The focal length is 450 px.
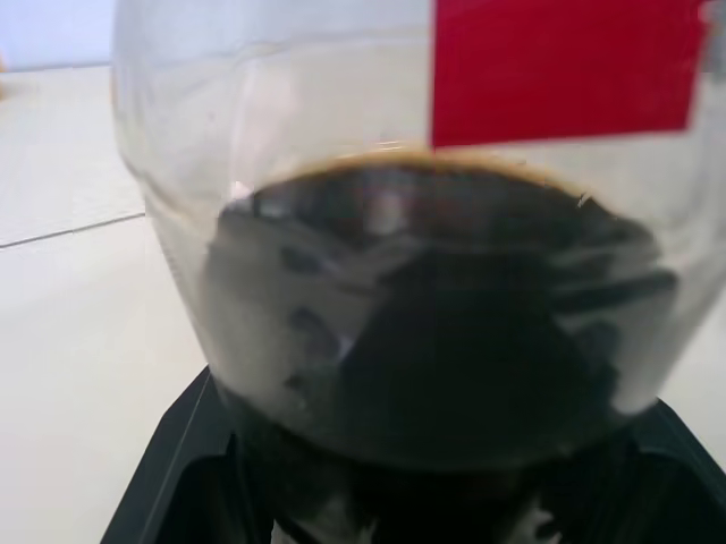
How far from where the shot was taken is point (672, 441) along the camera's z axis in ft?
0.225

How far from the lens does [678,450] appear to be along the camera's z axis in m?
0.067

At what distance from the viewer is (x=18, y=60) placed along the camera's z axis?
0.497 m

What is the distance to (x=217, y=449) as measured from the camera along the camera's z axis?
0.065m

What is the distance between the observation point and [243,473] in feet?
0.230
